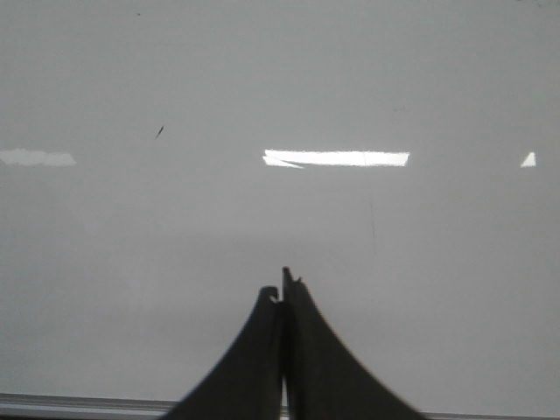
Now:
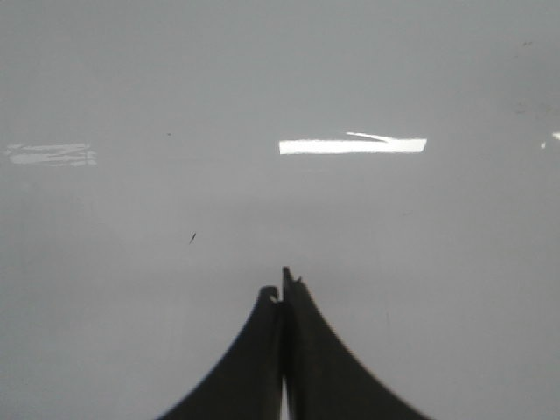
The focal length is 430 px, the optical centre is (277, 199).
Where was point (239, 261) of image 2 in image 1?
[211, 158]
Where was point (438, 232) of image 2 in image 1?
[431, 129]
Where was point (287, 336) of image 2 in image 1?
on the gripper
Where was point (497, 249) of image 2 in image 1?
[494, 148]
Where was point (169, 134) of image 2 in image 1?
[138, 16]
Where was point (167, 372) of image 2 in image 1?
[124, 283]
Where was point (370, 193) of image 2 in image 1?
[358, 86]
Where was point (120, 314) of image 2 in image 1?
[73, 217]
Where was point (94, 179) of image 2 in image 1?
[52, 65]
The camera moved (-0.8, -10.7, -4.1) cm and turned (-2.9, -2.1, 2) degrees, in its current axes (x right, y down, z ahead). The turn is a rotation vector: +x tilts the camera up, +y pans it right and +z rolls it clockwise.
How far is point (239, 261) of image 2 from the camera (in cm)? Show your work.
Match in image 1: (211, 158)
Lens distortion: small
With the camera's turn undone = (211, 158) rotated by (2.9, 2.1, -2) degrees = (225, 138)
Shift in y = 138 - 261 = -123 px
Pixels from centre = 138 - 199 = -61 px
Depth = (focal length × move down - pixels from centre × move ahead) / shift = (430 × (-10.7) - (-61) × (-4.1)) / (-123) = (-4601 - 250.1) / (-123) = -4851.1 / (-123) = 39.4 cm
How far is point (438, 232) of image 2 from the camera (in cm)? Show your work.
Match in image 1: (431, 129)
Lens distortion: small
With the camera's turn undone = (431, 129) rotated by (2.9, 2.1, -2) degrees = (448, 100)
Shift in y = 100 - 232 = -132 px
Pixels from centre = 100 - 199 = -99 px
Depth = (focal length × move down - pixels from centre × move ahead) / shift = (430 × (-10.7) - (-99) × (-4.1)) / (-132) = (-4601 - 405.9) / (-132) = -5006.9 / (-132) = 37.9 cm
